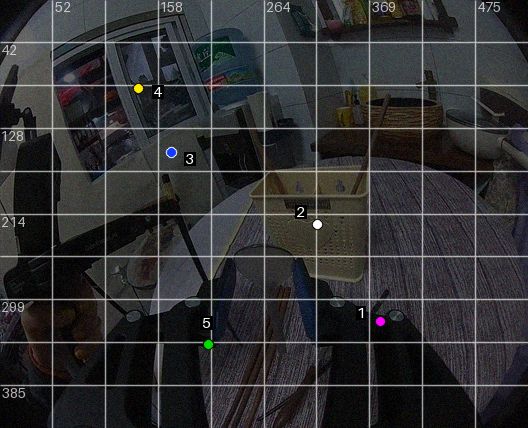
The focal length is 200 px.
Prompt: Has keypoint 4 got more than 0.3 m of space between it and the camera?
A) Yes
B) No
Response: A

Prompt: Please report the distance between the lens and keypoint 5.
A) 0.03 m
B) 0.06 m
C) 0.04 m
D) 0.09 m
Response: B

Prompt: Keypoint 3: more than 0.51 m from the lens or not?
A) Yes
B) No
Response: A

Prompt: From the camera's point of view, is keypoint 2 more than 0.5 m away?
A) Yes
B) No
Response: B

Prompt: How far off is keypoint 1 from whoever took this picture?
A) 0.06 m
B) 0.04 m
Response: A

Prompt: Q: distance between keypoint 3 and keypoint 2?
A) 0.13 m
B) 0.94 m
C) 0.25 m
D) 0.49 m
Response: B

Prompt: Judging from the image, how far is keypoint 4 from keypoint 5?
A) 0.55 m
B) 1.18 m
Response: B

